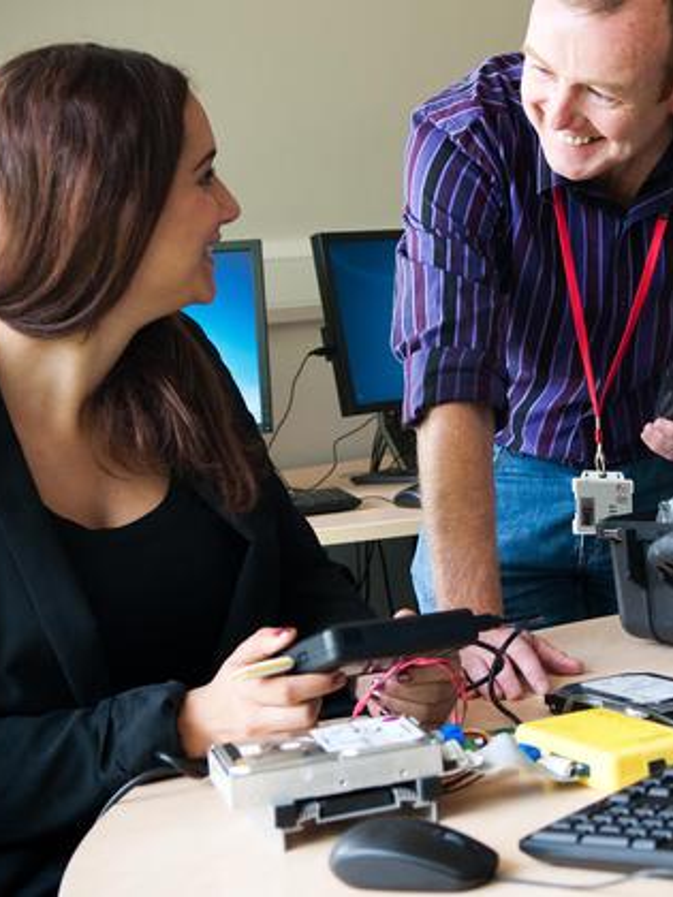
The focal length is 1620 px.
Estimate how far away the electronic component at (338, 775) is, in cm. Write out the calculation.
Edges: (212, 785), (444, 748)
Real size ~ 17.0 cm
Apparent size = sqrt((444 - 212)**2 + (785 - 748)**2) = 235 px
Depth = focal length * real size / apparent size = 1620 * 17.0 / 235 = 117.2 cm
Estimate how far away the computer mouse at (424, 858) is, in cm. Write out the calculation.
Edges: (329, 855), (498, 855)
Real size ~ 11.0 cm
Apparent size = 498 - 329 = 169 px
Depth = focal length * real size / apparent size = 1620 * 11.0 / 169 = 105.4 cm
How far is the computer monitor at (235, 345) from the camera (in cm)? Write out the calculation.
Edges: (253, 238), (264, 433)
Real size ~ 37.9 cm
Apparent size = sqrt((264 - 253)**2 + (433 - 238)**2) = 195 px
Depth = focal length * real size / apparent size = 1620 * 37.9 / 195 = 314.9 cm
